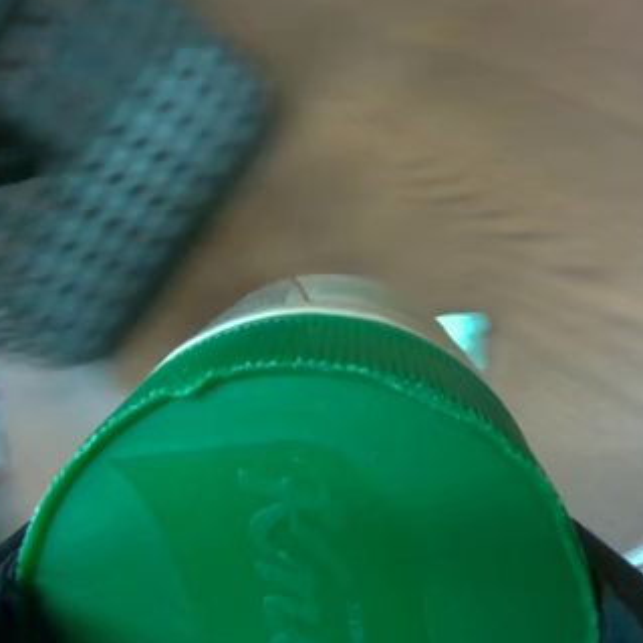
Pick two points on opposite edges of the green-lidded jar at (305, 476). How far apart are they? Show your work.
Actual size ≈ 5.6 cm
Edge pixels: (59, 476), (543, 476)
Size in the image = 543 - 59 = 484 px
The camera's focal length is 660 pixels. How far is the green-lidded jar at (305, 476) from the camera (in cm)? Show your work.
Distance from the camera = focal length * actual size / size in the image = 660 * 5.6 / 484 = 7.6 cm
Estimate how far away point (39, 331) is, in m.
0.589
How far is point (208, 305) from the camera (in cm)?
62.4
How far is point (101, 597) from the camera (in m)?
0.077
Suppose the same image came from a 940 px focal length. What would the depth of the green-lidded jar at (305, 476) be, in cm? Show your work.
Distance from the camera = focal length * actual size / size in the image = 940 * 5.6 / 484 = 10.9 cm
